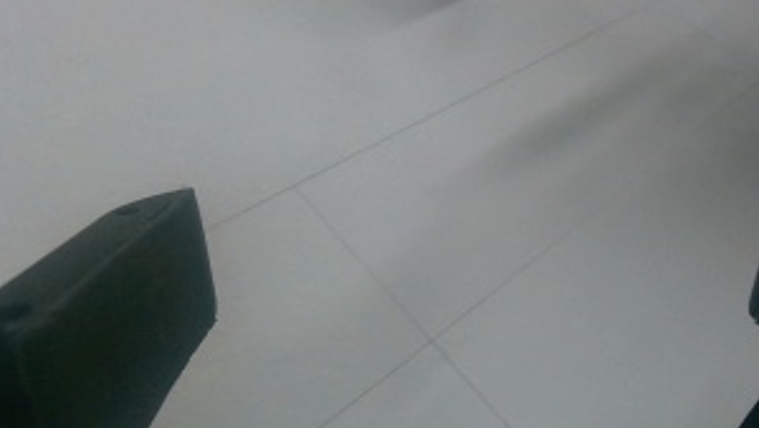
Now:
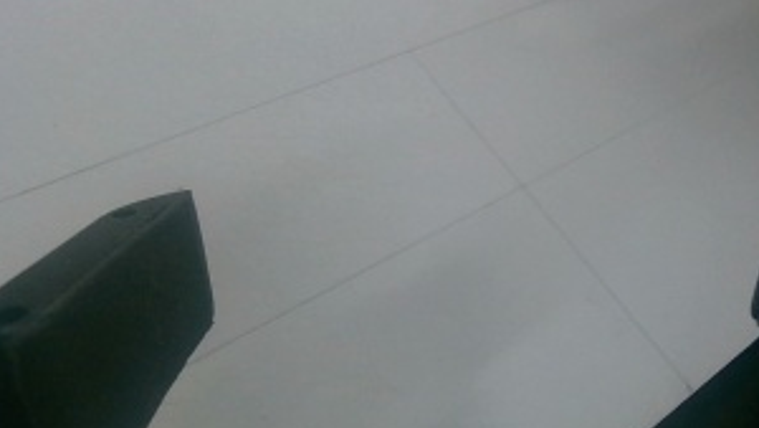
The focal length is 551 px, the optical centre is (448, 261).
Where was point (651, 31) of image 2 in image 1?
[555, 135]
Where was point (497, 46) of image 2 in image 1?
[394, 170]
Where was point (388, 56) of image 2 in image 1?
[272, 196]
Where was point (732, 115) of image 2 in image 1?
[645, 221]
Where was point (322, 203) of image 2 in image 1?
[200, 397]
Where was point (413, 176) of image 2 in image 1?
[307, 344]
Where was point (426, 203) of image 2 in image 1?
[324, 378]
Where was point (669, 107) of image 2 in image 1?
[581, 221]
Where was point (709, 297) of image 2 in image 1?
out of view
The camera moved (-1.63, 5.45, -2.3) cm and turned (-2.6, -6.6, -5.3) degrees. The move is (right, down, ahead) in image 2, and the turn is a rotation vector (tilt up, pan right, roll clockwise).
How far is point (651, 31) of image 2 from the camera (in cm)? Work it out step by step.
Same point in image 1: (555, 135)
Lens distortion: small
Without the rotation = (555, 135) rotated by (2.6, 6.6, 5.3) degrees = (637, 118)
Disparity in y = 118 − 31 = 87 px
Pixels from centre = 118 − 261 = -143 px
Depth = (focal length × move down − pixels from centre × move ahead) / disparity = (551 × 5.45 − (-143) × (-2.3)) / 87 = (3002.95 − 328.9) / 87 = 2674.05 / 87 = 30.7 cm
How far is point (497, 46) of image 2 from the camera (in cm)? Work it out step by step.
Same point in image 1: (394, 170)
Lens distortion: small
Without the rotation = (394, 170) rotated by (2.6, 6.6, 5.3) degrees = (467, 143)
Disparity in y = 143 − 46 = 97 px
Pixels from centre = 143 − 261 = -118 px
Depth = (focal length × move down − pixels from centre × move ahead) / disparity = (551 × 5.45 − (-118) × (-2.3)) / 97 = (3002.95 − 271.4) / 97 = 2731.55 / 97 = 28.2 cm
